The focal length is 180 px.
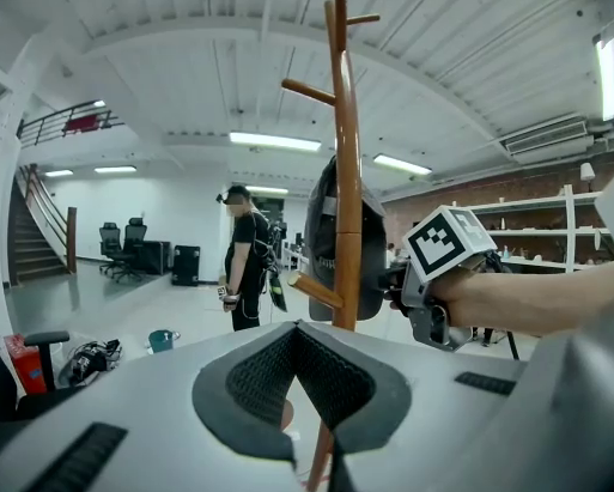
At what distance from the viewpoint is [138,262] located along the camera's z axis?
109.55 inches

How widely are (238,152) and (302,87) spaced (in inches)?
137.83

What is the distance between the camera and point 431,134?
218.9 cm

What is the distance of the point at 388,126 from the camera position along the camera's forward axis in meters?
2.181

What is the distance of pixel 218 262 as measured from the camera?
3.763 m

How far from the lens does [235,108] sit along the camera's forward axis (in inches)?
72.58

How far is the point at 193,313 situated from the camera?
7.756 feet

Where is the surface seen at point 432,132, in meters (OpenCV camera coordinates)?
(1.894, -1.644, 2.117)

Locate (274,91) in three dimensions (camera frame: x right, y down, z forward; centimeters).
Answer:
(-33.6, -173.2, 160.8)

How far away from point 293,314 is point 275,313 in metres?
0.279

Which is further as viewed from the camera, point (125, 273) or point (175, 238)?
point (175, 238)

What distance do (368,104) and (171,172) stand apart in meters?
4.099

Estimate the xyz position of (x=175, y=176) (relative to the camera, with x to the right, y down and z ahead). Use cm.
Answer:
(-296.0, -155.4, 330.5)

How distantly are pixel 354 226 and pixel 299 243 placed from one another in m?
4.643

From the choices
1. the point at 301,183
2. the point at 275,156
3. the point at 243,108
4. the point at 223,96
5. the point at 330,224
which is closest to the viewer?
the point at 330,224

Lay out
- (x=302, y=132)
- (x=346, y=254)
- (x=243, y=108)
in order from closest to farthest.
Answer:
(x=346, y=254)
(x=243, y=108)
(x=302, y=132)

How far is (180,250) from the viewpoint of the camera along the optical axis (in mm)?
3445

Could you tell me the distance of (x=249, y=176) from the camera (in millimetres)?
4301

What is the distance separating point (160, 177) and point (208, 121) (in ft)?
7.354

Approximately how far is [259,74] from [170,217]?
3466 millimetres

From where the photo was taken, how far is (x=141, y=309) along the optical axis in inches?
81.70

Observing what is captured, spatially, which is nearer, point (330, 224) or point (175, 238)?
point (330, 224)
